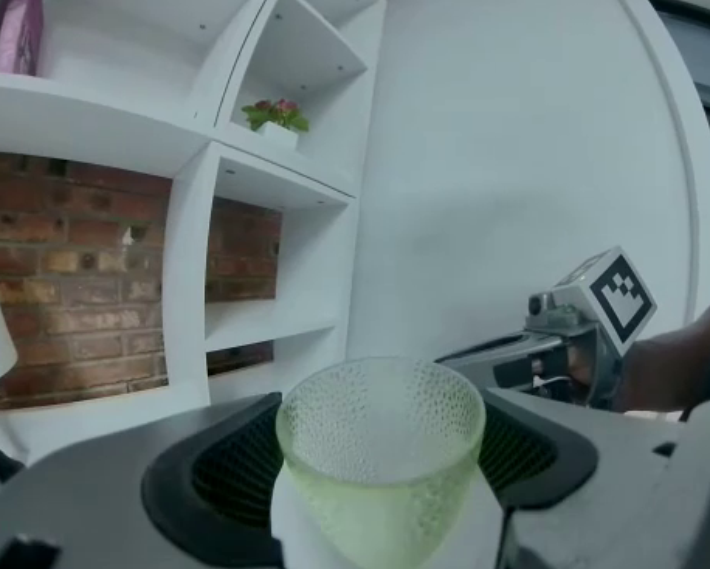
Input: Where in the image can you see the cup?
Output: (380, 459)
